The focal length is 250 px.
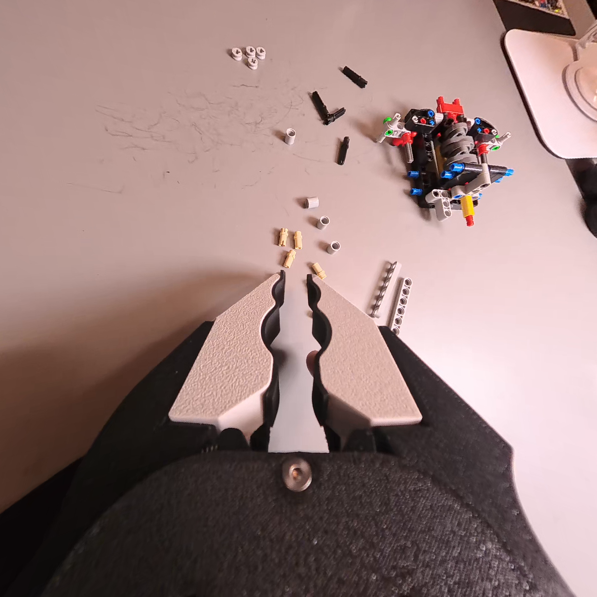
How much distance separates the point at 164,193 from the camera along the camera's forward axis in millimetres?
163

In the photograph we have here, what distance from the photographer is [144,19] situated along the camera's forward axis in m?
0.184

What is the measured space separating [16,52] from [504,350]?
399 mm

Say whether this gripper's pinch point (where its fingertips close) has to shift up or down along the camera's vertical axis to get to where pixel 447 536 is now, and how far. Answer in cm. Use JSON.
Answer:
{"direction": "down", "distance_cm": 5.4}

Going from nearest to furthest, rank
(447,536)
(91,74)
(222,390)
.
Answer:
(447,536) → (222,390) → (91,74)

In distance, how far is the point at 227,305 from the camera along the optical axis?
0.159 meters

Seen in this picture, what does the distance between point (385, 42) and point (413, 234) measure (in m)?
0.199

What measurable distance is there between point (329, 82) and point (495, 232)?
197 mm

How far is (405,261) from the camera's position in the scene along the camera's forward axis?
0.198 m

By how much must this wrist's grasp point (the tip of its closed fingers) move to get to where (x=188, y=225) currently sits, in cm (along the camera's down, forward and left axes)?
(-3.3, 1.0, 7.2)

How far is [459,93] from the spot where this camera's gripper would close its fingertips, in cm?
27.2

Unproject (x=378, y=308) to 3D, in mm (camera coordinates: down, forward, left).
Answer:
(7, 177, -57)

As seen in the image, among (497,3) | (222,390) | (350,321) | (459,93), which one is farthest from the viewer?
(497,3)

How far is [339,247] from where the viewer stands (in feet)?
0.585

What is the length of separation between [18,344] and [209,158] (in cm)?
15.4

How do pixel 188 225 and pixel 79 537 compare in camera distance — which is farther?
pixel 188 225

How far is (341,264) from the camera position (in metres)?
0.184

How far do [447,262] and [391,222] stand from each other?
58 millimetres

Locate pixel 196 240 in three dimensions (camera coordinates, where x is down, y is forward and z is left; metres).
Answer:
(-0.038, 0.162, 0.066)

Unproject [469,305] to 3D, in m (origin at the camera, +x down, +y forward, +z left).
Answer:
(0.005, 0.205, -0.140)

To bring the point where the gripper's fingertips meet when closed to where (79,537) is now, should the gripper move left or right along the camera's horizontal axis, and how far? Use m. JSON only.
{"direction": "left", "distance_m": 0.039}

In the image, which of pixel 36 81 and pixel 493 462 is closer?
pixel 493 462

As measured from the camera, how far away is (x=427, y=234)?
209mm

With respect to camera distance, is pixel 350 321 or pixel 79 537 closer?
pixel 79 537

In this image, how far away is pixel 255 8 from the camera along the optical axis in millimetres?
211

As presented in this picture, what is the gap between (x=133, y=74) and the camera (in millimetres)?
174
